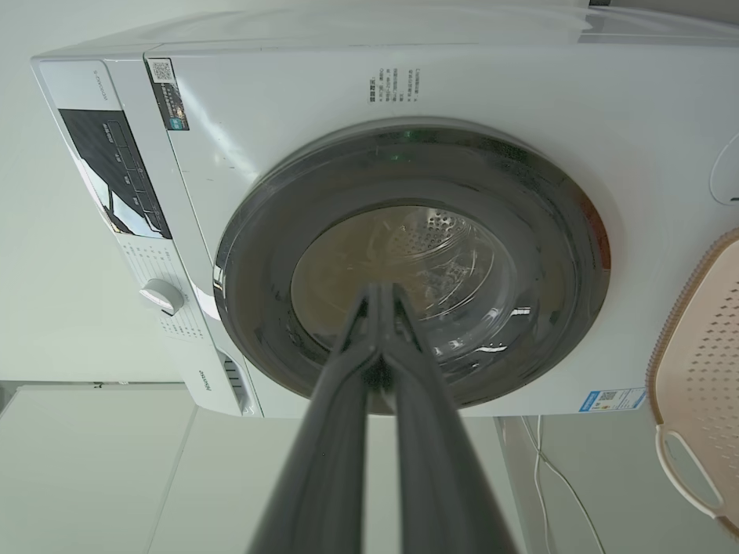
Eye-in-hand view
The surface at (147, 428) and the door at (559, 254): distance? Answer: 2.002 meters
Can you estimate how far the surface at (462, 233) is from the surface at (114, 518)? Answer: 1.746 meters
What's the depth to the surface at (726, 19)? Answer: 0.522 meters
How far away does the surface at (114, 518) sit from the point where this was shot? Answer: 1.460 meters
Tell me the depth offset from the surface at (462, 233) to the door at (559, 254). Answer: -0.086 meters
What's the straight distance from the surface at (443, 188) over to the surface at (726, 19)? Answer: 0.541 meters
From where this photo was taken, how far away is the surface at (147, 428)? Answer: 1.813 meters
